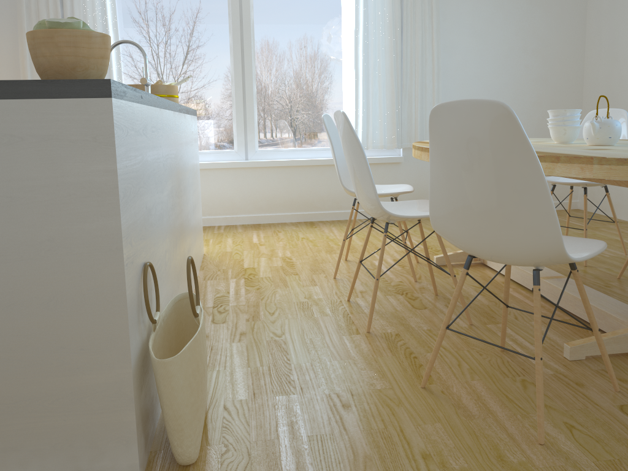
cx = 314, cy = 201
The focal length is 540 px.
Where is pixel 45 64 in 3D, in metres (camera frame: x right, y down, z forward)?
(-0.67, -0.34, 1.36)

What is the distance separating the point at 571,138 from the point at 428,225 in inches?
77.0

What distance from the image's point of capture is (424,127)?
471 cm

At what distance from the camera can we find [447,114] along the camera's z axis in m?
1.47

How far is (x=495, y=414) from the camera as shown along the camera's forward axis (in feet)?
5.16

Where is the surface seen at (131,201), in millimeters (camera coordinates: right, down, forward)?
(-445, 1, 1323)

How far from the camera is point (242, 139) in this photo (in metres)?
4.65

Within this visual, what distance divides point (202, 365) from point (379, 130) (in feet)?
11.3

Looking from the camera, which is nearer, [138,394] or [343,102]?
[138,394]

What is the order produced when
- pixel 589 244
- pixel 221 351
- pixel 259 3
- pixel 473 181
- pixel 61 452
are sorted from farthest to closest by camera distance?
pixel 259 3 → pixel 221 351 → pixel 589 244 → pixel 473 181 → pixel 61 452

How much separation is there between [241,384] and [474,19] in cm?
400

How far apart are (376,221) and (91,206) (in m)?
3.66

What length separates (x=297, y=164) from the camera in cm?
463

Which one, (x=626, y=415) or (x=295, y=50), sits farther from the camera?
(x=295, y=50)

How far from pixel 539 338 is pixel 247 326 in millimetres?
1235

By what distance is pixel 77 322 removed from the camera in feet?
4.00

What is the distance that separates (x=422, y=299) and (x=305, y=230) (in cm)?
185

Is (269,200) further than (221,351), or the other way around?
(269,200)

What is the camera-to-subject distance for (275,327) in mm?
2290

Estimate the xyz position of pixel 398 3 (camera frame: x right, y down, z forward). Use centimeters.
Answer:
(71, -164, 452)

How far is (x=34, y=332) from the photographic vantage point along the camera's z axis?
1209 mm

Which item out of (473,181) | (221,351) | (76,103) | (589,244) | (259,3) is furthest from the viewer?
(259,3)

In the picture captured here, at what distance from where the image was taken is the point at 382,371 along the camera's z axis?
1857mm
